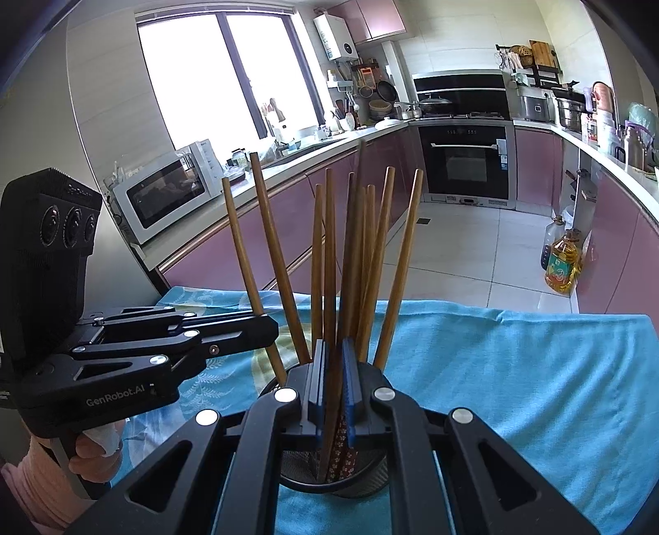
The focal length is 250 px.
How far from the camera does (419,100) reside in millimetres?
1852

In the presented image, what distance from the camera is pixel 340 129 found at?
1911 millimetres

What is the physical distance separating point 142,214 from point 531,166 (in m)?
2.426

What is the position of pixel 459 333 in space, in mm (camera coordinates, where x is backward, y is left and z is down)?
(-241, -136, 52)

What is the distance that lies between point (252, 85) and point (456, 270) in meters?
1.893

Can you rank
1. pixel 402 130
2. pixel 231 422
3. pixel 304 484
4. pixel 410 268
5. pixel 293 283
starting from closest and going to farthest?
pixel 231 422
pixel 304 484
pixel 293 283
pixel 410 268
pixel 402 130

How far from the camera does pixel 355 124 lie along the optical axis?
1941 millimetres

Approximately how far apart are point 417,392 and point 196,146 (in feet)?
3.202

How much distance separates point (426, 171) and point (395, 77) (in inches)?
43.83

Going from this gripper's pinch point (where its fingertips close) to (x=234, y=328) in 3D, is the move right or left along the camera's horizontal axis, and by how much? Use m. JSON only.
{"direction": "left", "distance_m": 0.051}

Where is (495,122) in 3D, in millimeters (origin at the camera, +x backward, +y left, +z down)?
(-1314, -1247, -1239)

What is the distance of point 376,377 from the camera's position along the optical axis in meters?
0.093

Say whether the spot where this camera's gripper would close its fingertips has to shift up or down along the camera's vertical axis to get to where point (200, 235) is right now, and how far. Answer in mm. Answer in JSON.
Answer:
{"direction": "up", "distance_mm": 195}

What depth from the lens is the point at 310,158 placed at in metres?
1.027

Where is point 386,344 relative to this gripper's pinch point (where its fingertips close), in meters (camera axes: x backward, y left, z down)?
(-0.002, -0.029, -0.004)

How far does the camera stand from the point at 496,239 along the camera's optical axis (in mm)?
1474

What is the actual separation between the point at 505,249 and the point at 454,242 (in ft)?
1.214

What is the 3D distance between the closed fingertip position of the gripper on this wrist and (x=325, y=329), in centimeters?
1.7

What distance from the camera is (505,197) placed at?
1673mm

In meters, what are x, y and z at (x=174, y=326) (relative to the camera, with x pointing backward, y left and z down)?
(-0.122, 0.088, 0.023)

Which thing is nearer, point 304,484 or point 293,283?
point 304,484

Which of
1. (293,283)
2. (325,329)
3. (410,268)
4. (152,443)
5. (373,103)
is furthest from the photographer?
(373,103)

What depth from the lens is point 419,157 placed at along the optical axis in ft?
6.292

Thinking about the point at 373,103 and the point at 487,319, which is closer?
the point at 487,319

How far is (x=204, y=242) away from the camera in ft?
2.383

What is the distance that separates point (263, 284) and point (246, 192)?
1.172 ft

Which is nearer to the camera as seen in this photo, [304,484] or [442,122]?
[304,484]
